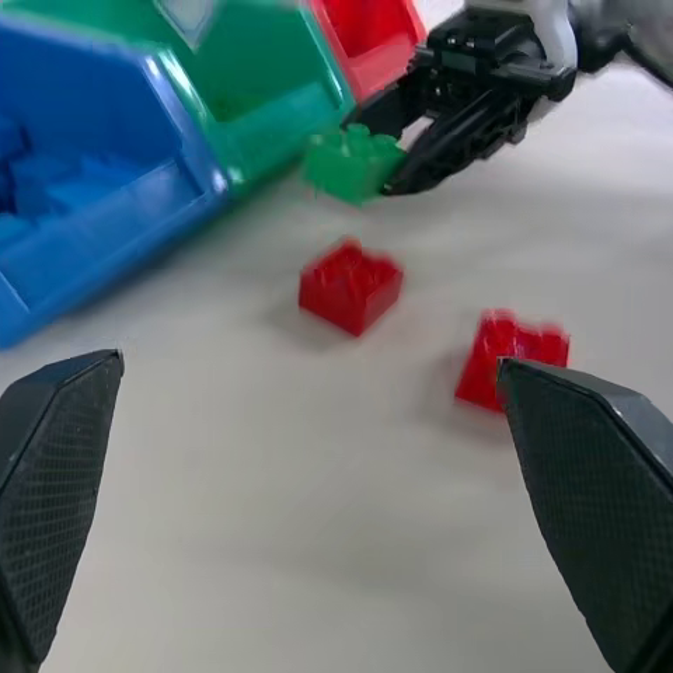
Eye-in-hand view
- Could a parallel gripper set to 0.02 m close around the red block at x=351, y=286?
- No
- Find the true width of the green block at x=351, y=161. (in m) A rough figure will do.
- 0.04 m
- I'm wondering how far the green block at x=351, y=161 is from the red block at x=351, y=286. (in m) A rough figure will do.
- 0.07 m
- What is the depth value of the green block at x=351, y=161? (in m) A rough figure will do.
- 0.25 m
